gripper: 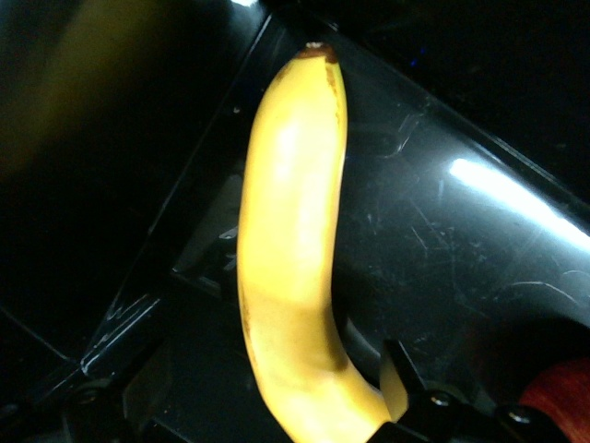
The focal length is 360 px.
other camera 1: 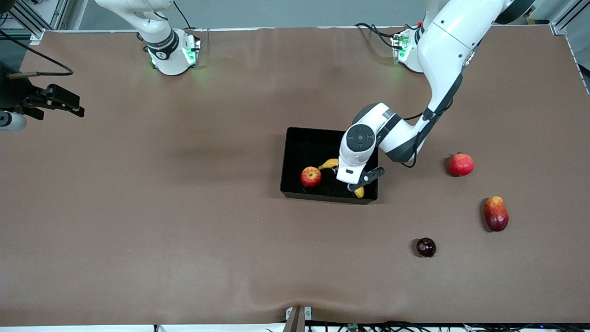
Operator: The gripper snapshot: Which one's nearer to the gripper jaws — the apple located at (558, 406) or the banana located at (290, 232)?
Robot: banana
